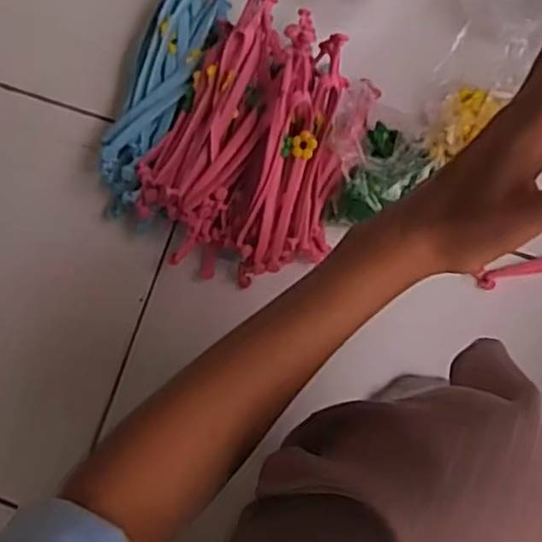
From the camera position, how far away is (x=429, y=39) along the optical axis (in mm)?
656

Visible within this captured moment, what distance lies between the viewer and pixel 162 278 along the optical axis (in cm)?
68.1

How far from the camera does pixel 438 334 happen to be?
638 millimetres

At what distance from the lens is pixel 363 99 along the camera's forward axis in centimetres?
63.7

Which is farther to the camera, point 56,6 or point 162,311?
point 56,6

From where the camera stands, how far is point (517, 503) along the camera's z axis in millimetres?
243

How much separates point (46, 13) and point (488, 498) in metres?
0.767

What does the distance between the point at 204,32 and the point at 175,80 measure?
0.052 m

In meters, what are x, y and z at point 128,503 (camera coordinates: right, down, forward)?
(-0.067, 0.109, 0.321)

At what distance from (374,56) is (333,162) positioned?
0.122 m

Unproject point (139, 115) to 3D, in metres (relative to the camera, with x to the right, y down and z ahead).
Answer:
(-0.124, -0.147, 0.647)

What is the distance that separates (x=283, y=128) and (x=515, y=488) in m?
0.402

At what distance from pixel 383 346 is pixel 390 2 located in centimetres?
32.7

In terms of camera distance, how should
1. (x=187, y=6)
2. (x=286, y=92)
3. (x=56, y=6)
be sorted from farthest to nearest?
1. (x=56, y=6)
2. (x=187, y=6)
3. (x=286, y=92)

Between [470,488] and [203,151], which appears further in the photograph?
[203,151]

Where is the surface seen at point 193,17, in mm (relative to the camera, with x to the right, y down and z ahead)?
(-72, -236, 638)

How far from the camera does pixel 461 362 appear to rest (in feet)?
1.529

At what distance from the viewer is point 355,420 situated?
1.008ft

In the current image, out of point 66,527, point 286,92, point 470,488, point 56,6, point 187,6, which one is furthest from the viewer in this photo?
point 56,6

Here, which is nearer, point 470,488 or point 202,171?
point 470,488

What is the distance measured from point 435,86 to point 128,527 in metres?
0.434

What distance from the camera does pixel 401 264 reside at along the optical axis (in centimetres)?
31.4

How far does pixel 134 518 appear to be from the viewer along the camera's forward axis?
12.71 inches
